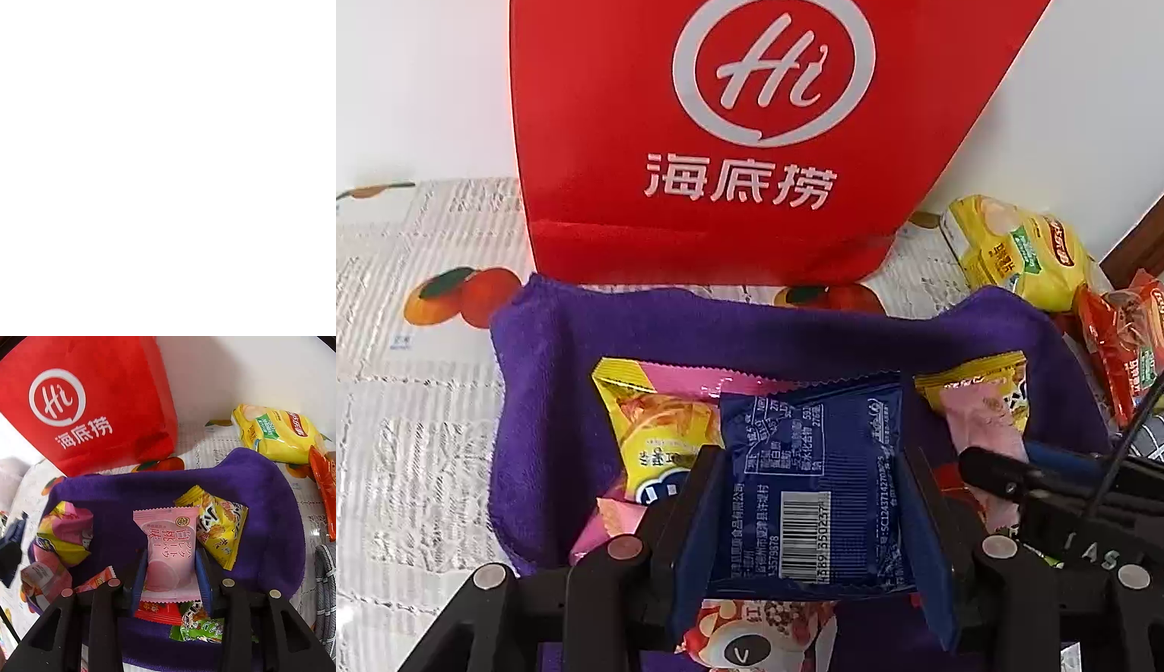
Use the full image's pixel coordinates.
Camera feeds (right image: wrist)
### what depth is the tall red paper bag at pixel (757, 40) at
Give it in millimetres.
about 157mm

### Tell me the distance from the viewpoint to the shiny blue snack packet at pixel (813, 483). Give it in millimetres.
about 108mm

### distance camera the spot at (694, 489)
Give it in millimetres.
about 98mm

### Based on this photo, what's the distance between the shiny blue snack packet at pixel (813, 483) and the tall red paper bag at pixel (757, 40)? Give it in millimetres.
about 160mm

